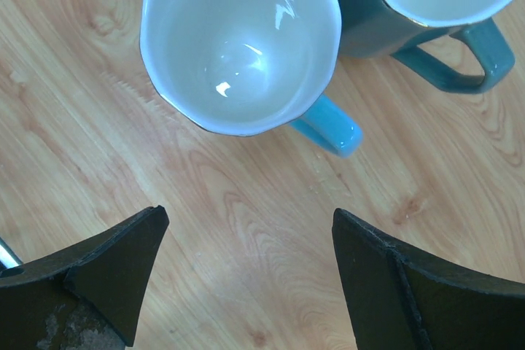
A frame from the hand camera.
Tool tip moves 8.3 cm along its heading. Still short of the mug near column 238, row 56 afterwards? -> Yes
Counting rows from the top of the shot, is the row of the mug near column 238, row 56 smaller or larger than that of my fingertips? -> Smaller
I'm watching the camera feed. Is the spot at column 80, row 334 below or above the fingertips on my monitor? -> Below
